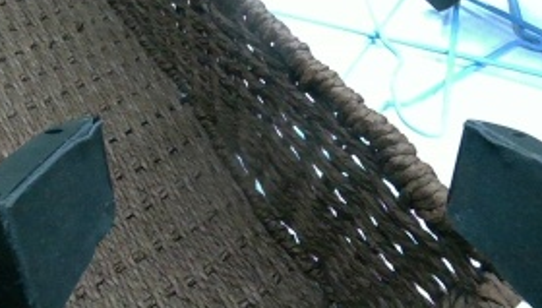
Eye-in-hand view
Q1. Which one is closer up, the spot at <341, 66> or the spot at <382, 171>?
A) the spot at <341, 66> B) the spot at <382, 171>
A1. B

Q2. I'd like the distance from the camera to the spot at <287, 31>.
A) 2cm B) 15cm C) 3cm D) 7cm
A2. B

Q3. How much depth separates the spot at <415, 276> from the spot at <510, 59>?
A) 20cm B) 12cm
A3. A

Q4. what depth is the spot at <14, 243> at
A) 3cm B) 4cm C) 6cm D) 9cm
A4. C

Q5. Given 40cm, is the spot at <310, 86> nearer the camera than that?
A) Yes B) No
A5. A

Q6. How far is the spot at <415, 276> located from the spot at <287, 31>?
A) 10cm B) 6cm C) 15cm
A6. A

